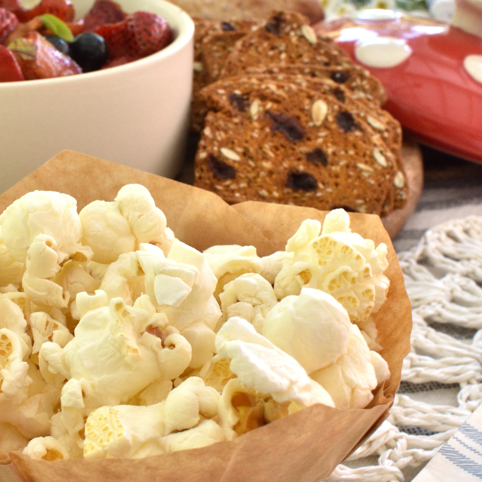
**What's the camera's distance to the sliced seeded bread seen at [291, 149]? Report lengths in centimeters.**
Roughly 39.6 centimeters

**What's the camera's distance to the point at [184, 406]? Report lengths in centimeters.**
Roughly 24.0 centimeters

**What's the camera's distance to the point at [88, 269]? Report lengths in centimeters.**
Roughly 27.8 centimeters

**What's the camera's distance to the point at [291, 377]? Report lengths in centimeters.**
Roughly 23.3 centimeters

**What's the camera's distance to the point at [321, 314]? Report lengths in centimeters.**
Roughly 24.3 centimeters

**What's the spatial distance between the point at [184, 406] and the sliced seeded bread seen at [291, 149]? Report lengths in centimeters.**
Roughly 18.4 centimeters

